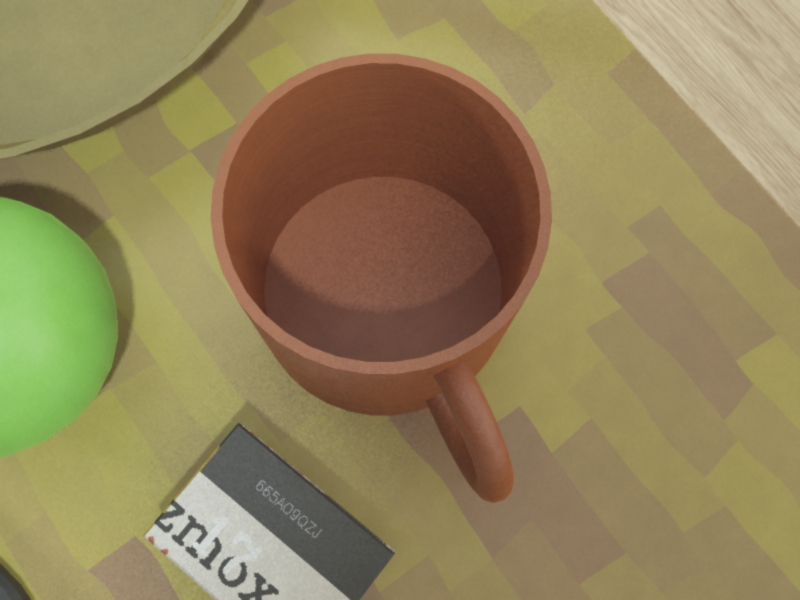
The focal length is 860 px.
**Question:** Please estimate how far the box located at column 265, row 530 lies from the mug located at column 387, row 240. Use centimeters. Answer in JSON.
**Answer:** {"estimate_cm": 10.8}

**Question:** I want to know how far the box located at column 265, row 530 is from the camera. Use centimeters. Answer in JSON.
**Answer:** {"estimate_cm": 25.4}

**Question:** Give the 3D distance separating the spot at column 279, row 502 and the spot at column 560, row 91. Use centimeters. Answer in JSON.
**Answer:** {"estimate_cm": 18.2}

**Question:** What is the distance between the camera and the mug located at column 387, row 240? Use centimeters. Answer in JSON.
**Answer:** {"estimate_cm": 30.4}

**Question:** Does the spot at column 279, row 502 lie beyond 20 centimetres of the camera? Answer in JSON.
**Answer:** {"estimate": true}

**Question:** Using depth, how far is the spot at column 487, row 376 from the spot at column 353, row 268? Use centimeters. Answer in JSON.
**Answer:** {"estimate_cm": 6.0}

